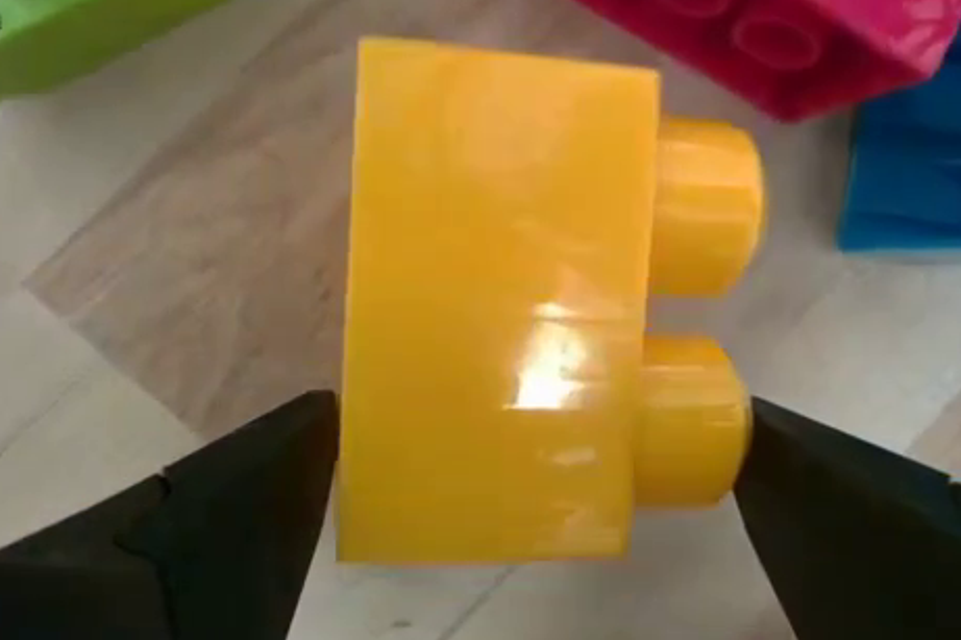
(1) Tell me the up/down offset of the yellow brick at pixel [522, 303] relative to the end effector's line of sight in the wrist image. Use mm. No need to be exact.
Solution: 27 mm up
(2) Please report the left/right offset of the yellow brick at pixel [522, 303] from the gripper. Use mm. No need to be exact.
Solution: 4 mm to the left
